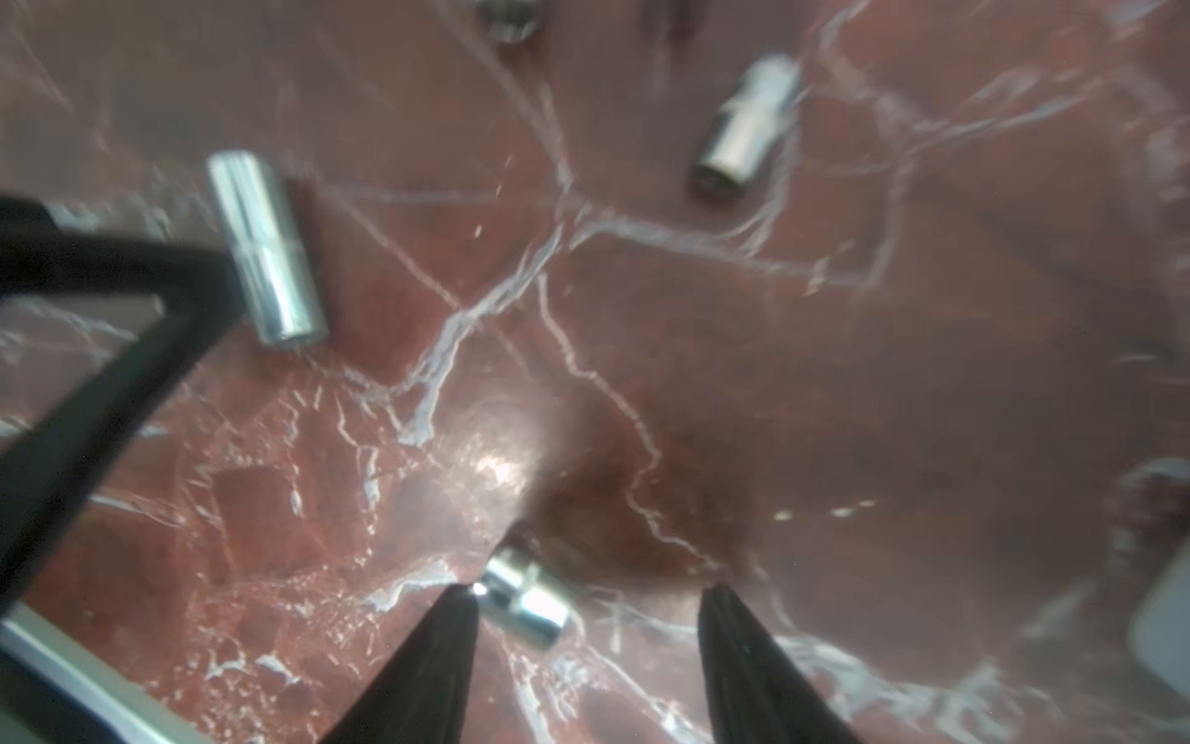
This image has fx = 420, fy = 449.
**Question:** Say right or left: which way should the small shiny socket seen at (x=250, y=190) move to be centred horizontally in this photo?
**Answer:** right

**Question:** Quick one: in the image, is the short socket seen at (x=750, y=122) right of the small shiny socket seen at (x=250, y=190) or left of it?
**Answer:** right

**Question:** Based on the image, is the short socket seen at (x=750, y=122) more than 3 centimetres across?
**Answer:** no

